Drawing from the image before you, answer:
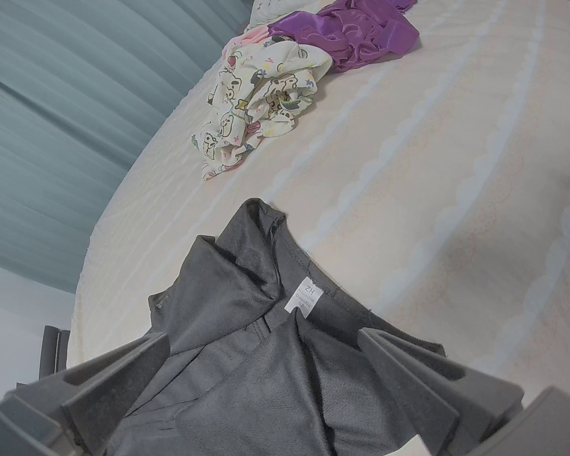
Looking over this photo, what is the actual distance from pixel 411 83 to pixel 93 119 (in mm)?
1687

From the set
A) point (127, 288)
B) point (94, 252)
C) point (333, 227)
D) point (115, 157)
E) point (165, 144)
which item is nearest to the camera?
point (333, 227)

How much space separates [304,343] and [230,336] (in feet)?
0.282

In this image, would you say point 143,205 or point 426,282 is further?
point 143,205

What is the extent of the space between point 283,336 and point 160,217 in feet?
1.225

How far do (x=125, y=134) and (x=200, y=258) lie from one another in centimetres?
153.1

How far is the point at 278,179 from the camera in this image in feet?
0.763

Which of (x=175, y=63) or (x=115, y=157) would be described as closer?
(x=175, y=63)

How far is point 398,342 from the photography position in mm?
76

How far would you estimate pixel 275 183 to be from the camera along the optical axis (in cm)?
23.3

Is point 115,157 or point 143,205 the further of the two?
point 115,157

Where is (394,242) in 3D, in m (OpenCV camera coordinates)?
(0.079, 0.010, 0.142)

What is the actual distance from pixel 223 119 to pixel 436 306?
1.076 feet

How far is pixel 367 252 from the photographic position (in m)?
0.150

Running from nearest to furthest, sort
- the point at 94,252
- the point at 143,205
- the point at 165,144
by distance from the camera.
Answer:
the point at 143,205 < the point at 165,144 < the point at 94,252

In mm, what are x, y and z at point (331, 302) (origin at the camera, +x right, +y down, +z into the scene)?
(35, 55, 148)

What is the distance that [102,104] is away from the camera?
0.917 m

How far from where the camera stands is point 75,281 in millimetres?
1506

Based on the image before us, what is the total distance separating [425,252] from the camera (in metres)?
0.127

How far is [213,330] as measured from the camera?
0.577 ft

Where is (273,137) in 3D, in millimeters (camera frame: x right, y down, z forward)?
(-13, -125, 273)

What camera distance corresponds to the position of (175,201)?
1.223 feet
